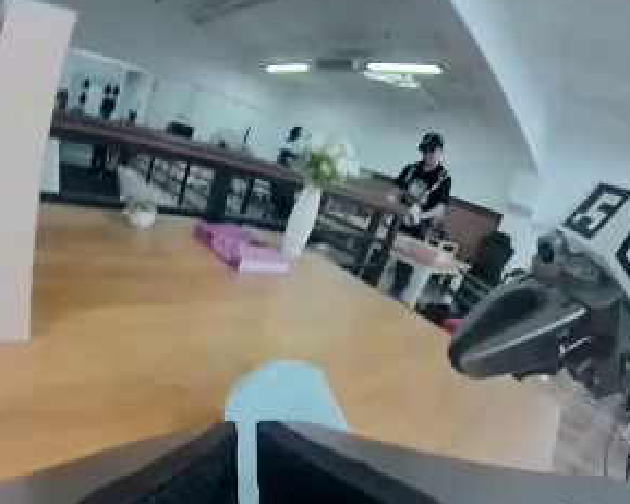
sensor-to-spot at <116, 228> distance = 0.663 metres
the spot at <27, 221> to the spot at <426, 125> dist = 5.780 metres
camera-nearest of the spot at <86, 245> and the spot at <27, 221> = the spot at <27, 221>
